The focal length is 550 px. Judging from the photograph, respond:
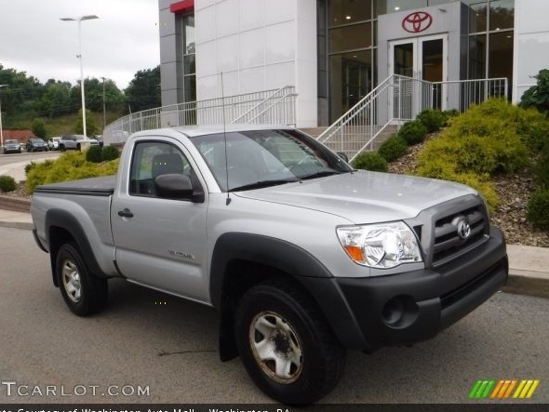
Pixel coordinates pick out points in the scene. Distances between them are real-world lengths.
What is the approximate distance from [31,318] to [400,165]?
7.41 meters

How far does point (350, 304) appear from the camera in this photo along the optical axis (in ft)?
10.3

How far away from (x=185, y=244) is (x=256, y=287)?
804mm

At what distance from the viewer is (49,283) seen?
7101 mm

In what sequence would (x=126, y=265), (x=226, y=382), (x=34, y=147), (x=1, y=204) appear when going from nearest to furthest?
(x=226, y=382) → (x=126, y=265) → (x=1, y=204) → (x=34, y=147)

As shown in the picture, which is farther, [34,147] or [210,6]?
[34,147]

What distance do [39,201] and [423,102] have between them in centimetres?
1255

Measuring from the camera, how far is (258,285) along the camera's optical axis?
360 centimetres

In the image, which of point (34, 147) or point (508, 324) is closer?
point (508, 324)

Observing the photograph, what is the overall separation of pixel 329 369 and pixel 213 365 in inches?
51.3

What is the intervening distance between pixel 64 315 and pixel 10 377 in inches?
58.9

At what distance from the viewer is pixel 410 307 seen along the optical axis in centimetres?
318

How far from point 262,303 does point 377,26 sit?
18.0m

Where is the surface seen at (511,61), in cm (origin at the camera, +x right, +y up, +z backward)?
(748, 456, -1732)

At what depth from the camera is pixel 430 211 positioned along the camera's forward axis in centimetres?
346

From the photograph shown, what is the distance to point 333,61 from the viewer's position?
21191 mm

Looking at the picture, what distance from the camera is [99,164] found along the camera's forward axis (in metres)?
19.1

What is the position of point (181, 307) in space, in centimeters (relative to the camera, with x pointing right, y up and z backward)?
(-96, -105, -568)

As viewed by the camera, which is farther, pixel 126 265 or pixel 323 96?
pixel 323 96

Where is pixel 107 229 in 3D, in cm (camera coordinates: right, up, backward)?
(-151, -21, -494)

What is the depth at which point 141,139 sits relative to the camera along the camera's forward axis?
15.9ft

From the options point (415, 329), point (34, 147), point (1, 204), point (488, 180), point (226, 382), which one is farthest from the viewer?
point (34, 147)

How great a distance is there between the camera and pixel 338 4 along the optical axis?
20.8 metres
